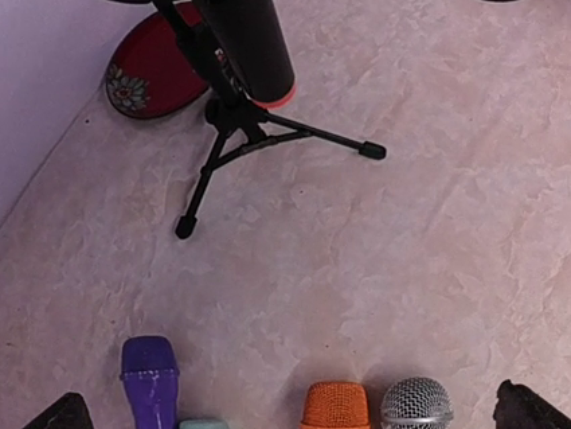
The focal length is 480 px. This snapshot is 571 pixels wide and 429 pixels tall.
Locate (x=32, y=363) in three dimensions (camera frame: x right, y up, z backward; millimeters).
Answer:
(-259, -156, -426)

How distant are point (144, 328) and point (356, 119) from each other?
0.873 ft

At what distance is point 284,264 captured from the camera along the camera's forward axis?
388mm

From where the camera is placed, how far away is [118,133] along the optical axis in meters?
0.491

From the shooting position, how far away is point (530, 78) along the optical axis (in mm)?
377

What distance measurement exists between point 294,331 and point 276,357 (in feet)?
0.083

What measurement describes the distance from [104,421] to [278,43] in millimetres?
353

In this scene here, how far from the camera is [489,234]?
0.346 meters

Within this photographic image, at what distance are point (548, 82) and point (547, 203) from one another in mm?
117

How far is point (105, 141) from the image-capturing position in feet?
1.617

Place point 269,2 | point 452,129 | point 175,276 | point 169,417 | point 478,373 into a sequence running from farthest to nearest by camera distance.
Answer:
point 175,276 > point 452,129 > point 169,417 > point 478,373 > point 269,2

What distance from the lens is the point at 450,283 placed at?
1.126 feet

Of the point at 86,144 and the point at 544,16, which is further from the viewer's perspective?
the point at 86,144

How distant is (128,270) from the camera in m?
0.429

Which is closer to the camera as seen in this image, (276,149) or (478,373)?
(478,373)

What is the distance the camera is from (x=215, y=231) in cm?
41.6

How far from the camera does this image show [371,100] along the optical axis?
16.36 inches

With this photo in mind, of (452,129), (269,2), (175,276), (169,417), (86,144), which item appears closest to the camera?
(269,2)

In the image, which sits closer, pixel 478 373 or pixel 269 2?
pixel 269 2

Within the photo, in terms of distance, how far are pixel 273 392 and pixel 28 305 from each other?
283 millimetres

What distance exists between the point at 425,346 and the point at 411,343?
10mm

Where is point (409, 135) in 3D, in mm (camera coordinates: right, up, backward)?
(106, 67, -393)

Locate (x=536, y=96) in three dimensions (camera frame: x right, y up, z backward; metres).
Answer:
(0.222, 0.102, -0.370)
